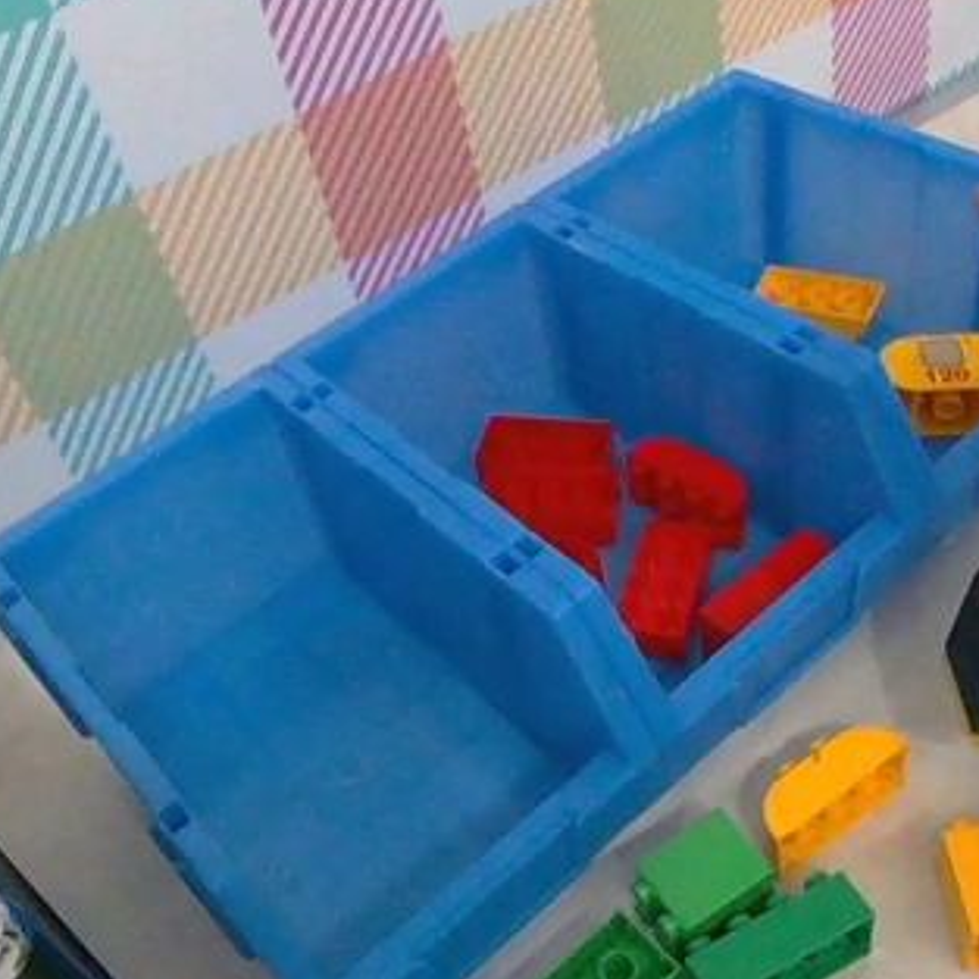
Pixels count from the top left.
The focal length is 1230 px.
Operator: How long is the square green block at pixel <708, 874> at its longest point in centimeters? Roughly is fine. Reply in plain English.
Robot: close to 5 centimetres
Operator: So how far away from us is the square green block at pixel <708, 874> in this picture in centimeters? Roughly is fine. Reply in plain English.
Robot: Its depth is about 43 centimetres.
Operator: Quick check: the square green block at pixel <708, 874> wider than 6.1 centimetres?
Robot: Nope
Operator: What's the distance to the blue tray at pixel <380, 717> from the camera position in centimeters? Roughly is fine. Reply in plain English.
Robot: 54 centimetres from the camera.
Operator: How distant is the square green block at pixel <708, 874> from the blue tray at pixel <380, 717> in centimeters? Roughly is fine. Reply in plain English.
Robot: It's about 17 centimetres.
